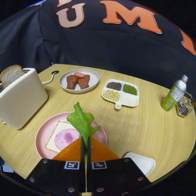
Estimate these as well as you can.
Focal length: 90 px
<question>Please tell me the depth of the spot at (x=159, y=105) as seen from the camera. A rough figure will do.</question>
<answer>35 cm.</answer>
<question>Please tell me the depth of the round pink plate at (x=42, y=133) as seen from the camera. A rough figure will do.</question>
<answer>21 cm.</answer>
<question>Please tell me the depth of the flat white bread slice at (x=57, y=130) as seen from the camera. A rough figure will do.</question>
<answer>22 cm.</answer>
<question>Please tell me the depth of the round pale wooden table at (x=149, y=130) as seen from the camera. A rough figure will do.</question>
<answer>26 cm.</answer>
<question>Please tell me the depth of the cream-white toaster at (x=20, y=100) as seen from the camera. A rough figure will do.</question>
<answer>20 cm.</answer>
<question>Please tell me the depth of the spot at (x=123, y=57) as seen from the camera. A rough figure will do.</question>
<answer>54 cm.</answer>
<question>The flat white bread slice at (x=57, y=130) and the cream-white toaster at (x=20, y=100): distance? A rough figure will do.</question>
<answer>16 cm.</answer>
